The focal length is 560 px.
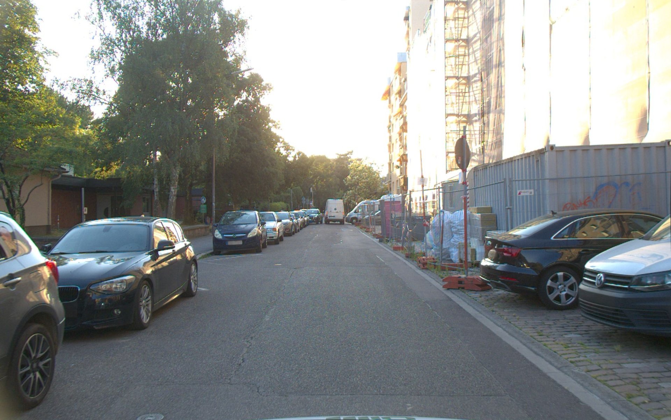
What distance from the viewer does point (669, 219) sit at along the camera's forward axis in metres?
7.16

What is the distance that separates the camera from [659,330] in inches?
223

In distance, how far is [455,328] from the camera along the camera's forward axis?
24.2 ft

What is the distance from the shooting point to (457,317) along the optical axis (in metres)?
8.12

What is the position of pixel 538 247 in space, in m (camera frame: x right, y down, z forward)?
(2.95, 0.58, 8.45)

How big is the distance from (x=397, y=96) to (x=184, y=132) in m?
54.4

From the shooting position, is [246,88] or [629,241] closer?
[629,241]

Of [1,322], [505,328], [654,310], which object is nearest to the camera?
[1,322]

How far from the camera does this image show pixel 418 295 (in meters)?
10.1

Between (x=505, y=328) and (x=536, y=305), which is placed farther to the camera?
(x=536, y=305)

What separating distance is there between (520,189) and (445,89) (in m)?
22.6

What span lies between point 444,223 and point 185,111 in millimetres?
18278

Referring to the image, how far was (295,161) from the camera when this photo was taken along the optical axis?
7287 cm

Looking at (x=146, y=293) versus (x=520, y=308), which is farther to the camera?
(x=520, y=308)

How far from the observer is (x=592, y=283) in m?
6.62

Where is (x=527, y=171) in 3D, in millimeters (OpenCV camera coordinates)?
(4047, -718, 12210)

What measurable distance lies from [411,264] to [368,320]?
8.19 meters

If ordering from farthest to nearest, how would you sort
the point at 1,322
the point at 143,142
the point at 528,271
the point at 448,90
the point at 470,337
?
1. the point at 448,90
2. the point at 143,142
3. the point at 528,271
4. the point at 470,337
5. the point at 1,322

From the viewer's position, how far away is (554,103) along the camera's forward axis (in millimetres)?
19444

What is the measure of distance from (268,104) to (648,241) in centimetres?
4356

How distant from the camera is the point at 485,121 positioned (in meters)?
27.9

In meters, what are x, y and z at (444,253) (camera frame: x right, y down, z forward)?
(3.06, 1.31, 16.63)

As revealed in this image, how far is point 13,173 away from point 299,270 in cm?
1425
